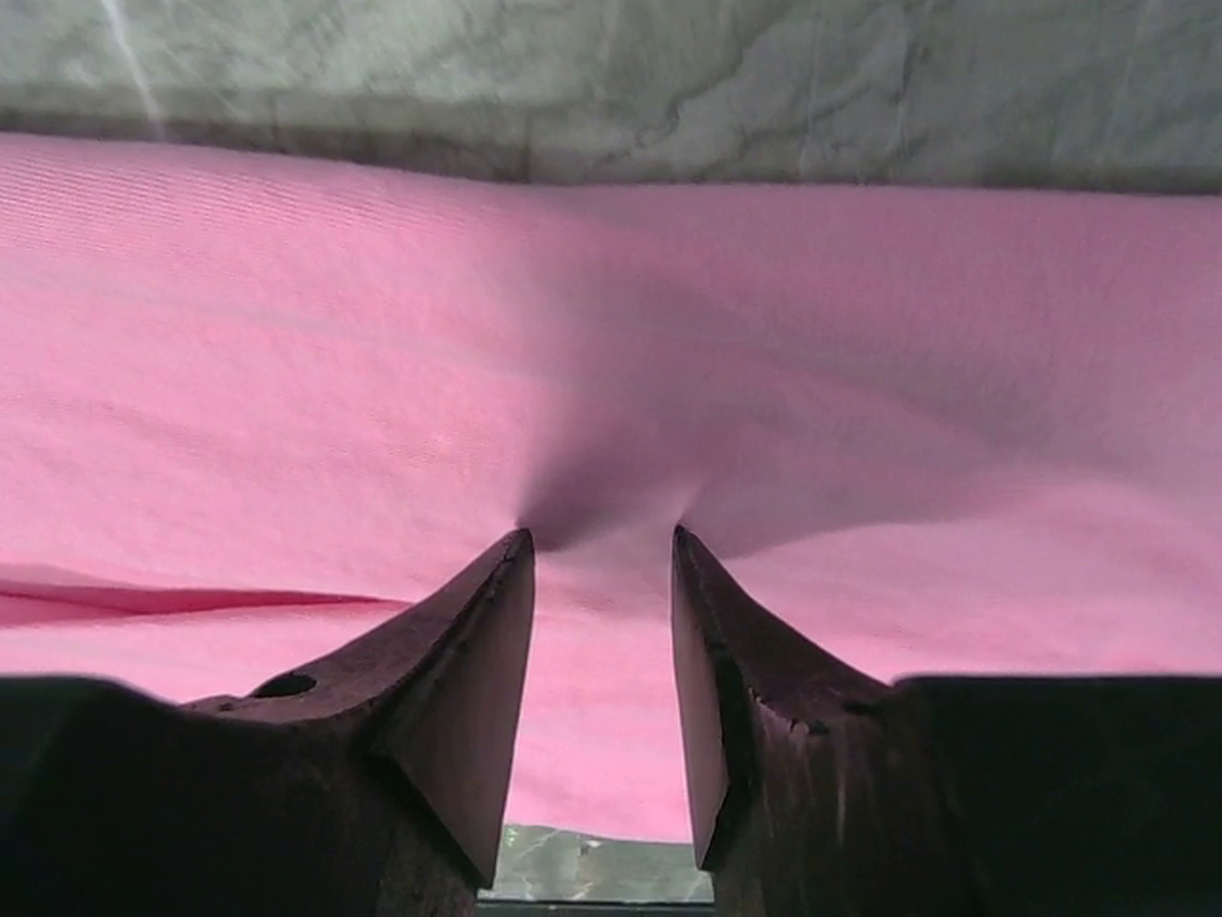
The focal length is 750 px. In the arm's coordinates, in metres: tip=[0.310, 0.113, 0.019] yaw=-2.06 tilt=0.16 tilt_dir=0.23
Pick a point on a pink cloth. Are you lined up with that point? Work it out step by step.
Pink cloth: at (294, 383)
Spot straight below the gripper: (601, 536)
Error right in the image ≈ -0.054 m
Error up in the image ≈ 0.034 m
Image right, in the arm's axes = (cos(yaw), sin(yaw)) = (cos(-2.06), sin(-2.06)) = (-0.470, -0.883)
Image up, in the arm's axes = (-sin(yaw), cos(yaw)) = (0.883, -0.470)
Move = error right × image right + error up × image up = -0.054 × (-0.470, -0.883) + 0.034 × (0.883, -0.470) = (0.055, 0.032) m
Target = tip + move = (0.310, 0.113) + (0.055, 0.032) = (0.365, 0.145) m
Length of the move = √(0.055² + 0.032²) = 0.064 m
Lined up (within 0.02 m)? 0.064 ≥ 0.02, so no
